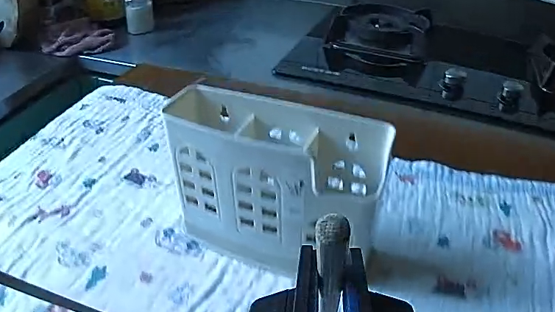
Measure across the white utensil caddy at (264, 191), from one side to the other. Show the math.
Physical size ≈ 15.7 cm
Edges: (249, 263), (284, 100)
Size in the image = √((284 - 249)² + (263 - 100)²) = 167 px
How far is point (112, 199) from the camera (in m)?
0.48
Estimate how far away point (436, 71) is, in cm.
85.7
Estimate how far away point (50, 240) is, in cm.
41.5
